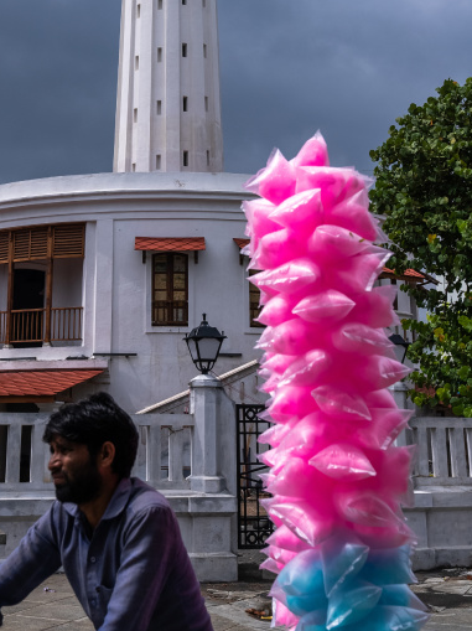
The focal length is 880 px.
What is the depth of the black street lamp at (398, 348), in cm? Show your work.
Edge pixels: (393, 333), (404, 362)
True span: about 39.8 cm
Span in pixels = sqrt((404 - 393)^2 + (362 - 333)^2) = 31 px
Depth = focal length * true span / span in pixels = 880 * 39.8 / 31 = 1129.8 cm
